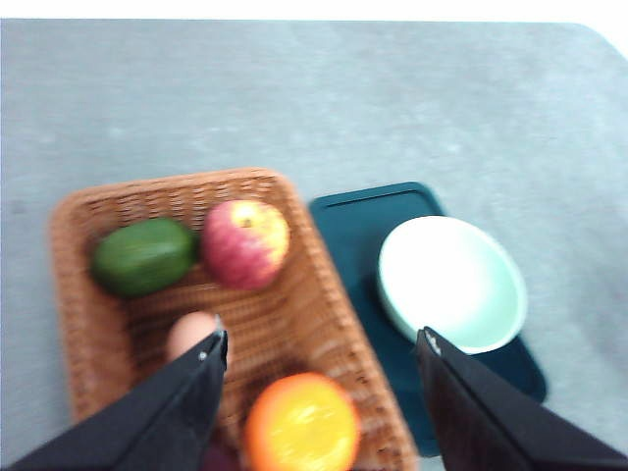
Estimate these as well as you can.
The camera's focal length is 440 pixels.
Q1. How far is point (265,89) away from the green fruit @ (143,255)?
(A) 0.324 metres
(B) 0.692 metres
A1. (A) 0.324 metres

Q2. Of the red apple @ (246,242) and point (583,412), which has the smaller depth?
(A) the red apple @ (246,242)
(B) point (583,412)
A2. (A) the red apple @ (246,242)

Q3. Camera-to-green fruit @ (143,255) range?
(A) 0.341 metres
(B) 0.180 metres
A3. (A) 0.341 metres

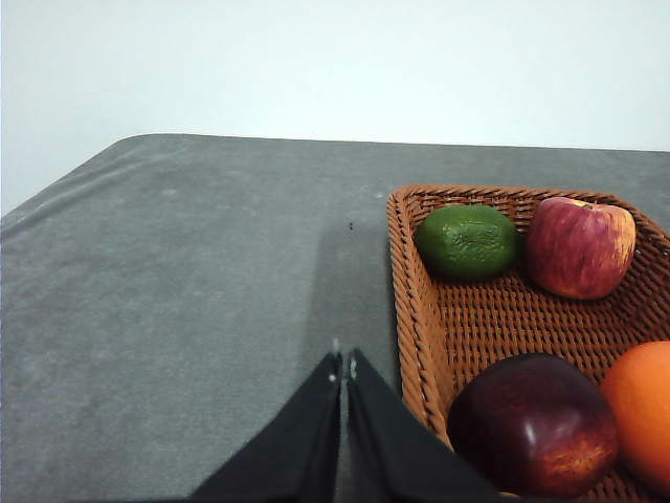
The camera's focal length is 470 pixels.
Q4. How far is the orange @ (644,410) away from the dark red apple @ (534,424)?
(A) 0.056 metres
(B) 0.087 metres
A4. (A) 0.056 metres

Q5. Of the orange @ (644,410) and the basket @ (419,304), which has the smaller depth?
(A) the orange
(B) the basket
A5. (A) the orange

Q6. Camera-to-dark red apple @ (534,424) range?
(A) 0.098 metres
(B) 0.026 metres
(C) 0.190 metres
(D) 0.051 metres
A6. (C) 0.190 metres

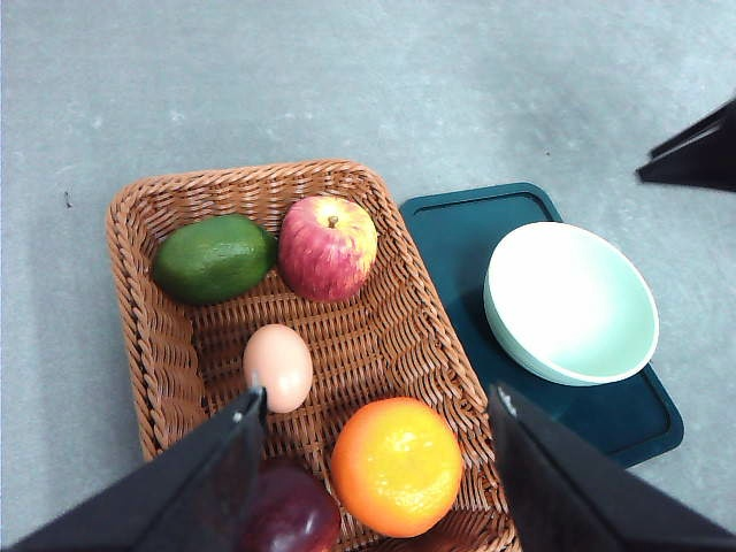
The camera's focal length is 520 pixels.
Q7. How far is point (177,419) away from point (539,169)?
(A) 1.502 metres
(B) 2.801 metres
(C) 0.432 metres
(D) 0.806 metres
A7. (C) 0.432 metres

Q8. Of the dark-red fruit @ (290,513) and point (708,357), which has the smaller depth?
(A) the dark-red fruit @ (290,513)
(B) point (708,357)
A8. (A) the dark-red fruit @ (290,513)

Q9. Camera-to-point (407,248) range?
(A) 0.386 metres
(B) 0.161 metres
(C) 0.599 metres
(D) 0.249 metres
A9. (A) 0.386 metres

